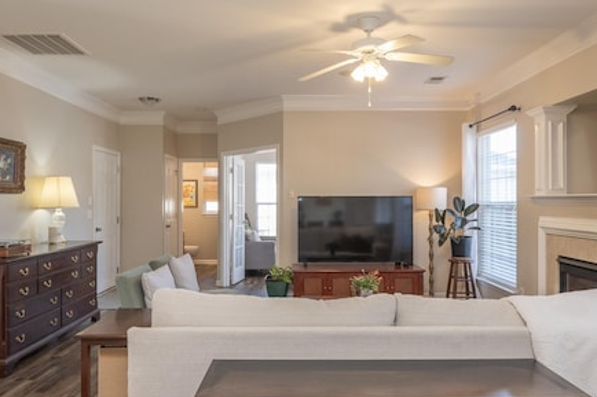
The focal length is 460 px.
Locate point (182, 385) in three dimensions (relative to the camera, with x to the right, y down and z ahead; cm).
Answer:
(-48, 78, 191)

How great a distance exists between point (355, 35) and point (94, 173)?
410cm

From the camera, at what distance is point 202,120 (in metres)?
7.48

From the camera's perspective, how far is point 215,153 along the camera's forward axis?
7783 mm

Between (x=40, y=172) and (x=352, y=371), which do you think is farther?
(x=40, y=172)

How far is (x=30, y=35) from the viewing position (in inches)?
147

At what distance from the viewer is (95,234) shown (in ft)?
20.1

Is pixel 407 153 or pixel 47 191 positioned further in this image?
pixel 407 153

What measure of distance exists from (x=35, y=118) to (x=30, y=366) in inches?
98.4

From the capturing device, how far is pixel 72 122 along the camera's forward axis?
5.54 m

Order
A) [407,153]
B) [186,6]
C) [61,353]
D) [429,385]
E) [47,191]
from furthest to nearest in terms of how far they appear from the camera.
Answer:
[407,153], [47,191], [61,353], [186,6], [429,385]

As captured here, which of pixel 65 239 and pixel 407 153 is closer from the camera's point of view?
pixel 65 239

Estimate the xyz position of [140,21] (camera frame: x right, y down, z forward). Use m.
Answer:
(-1.19, -1.34, 3.48)

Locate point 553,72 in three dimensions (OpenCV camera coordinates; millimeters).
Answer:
(2254, -1118, 4034)

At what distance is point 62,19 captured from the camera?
11.3 ft

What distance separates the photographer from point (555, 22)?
3506mm

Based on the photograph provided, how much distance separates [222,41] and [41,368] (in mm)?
3028

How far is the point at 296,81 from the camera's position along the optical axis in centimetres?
520

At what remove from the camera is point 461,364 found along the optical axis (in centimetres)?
176

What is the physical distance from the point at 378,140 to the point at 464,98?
48.1 inches

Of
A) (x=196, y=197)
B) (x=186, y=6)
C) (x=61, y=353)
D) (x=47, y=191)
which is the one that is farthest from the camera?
(x=196, y=197)

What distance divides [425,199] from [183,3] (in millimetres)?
3677

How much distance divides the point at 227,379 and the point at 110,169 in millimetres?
5671
